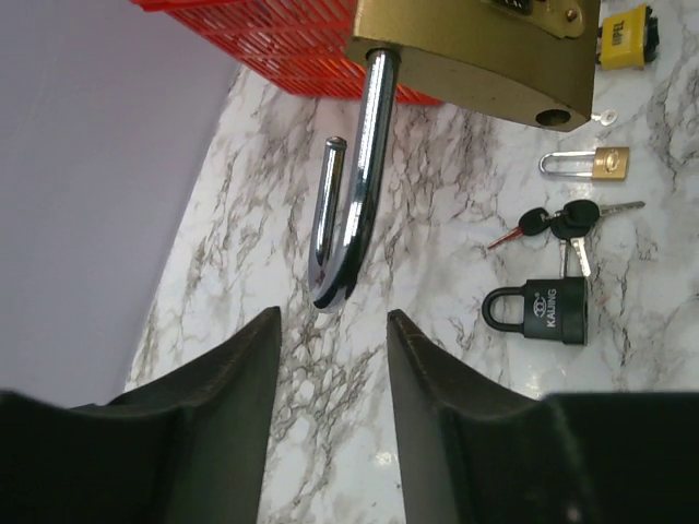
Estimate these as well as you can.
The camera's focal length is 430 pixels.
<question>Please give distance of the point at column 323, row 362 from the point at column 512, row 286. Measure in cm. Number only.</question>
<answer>22.6</answer>
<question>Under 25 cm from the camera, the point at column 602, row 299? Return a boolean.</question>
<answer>False</answer>
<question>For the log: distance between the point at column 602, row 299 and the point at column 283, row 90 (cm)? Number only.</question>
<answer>52.5</answer>
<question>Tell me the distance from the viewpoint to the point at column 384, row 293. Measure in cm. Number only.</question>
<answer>47.4</answer>
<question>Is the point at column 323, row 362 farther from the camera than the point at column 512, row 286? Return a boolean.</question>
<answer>True</answer>
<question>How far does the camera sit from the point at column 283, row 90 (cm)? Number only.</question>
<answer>65.3</answer>
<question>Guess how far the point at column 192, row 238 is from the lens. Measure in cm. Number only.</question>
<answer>67.9</answer>
